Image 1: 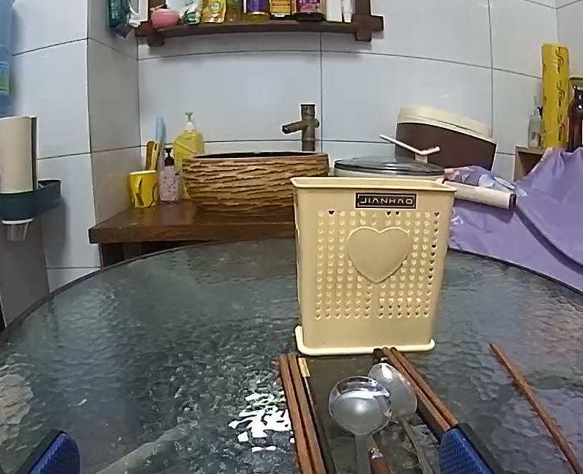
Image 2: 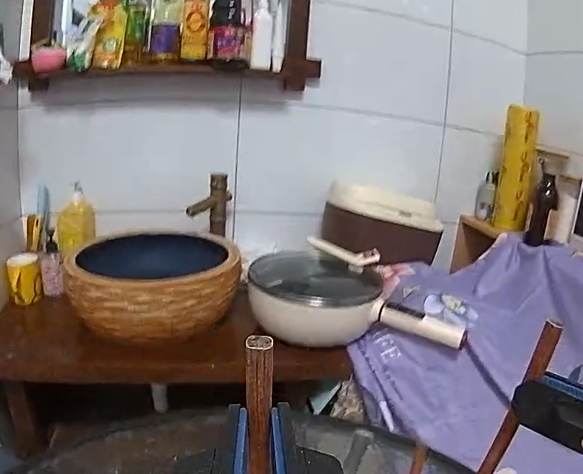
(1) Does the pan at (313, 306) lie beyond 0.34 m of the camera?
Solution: Yes.
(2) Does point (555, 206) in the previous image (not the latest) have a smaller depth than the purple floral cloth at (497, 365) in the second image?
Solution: No.
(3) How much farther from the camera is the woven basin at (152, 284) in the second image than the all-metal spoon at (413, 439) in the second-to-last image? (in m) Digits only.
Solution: 0.491
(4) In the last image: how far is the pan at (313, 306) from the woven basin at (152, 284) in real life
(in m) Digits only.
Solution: 0.297
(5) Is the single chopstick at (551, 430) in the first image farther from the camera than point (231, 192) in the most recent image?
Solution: No.
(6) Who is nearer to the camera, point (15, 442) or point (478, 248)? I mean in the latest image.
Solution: point (15, 442)
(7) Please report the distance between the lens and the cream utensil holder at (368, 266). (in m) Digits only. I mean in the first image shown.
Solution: 0.388
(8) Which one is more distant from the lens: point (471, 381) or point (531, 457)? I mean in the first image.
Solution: point (471, 381)
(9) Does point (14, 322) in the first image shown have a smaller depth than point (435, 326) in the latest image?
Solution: Yes.
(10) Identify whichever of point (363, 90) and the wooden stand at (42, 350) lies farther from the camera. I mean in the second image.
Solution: point (363, 90)
